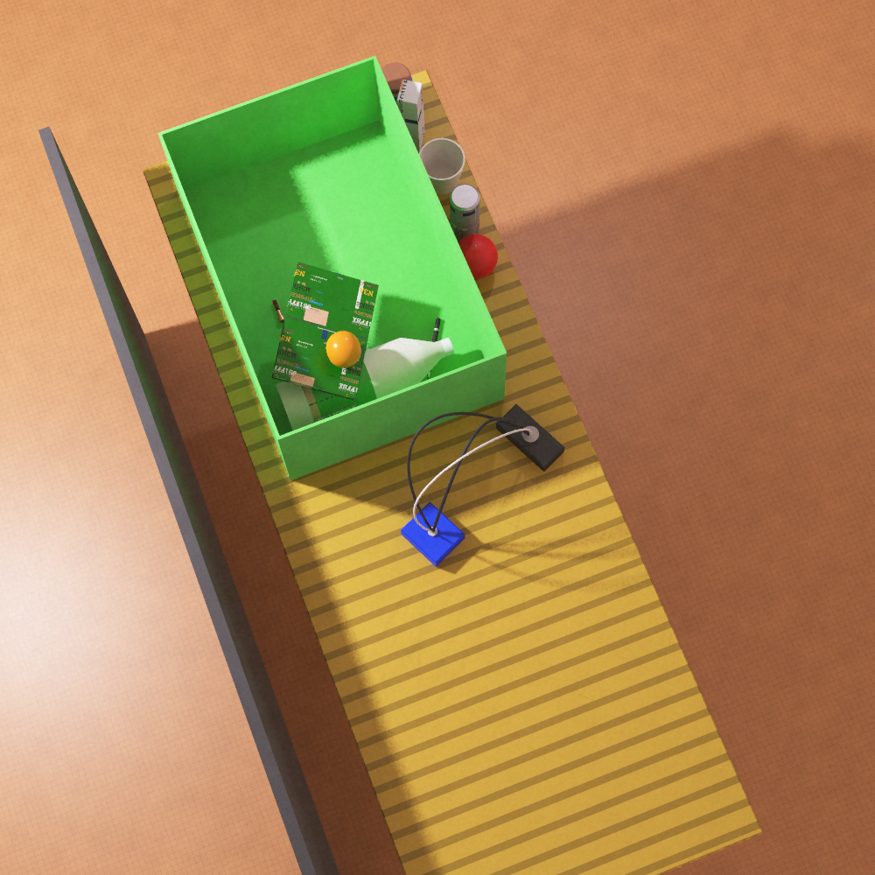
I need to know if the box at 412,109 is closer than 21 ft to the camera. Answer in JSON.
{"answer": true}
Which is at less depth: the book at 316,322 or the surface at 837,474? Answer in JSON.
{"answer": "book at 316,322"}
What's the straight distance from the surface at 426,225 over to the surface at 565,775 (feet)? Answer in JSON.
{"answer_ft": 3.3}
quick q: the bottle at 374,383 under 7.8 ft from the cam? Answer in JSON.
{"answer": false}
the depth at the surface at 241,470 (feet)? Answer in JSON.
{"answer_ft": 12.6}
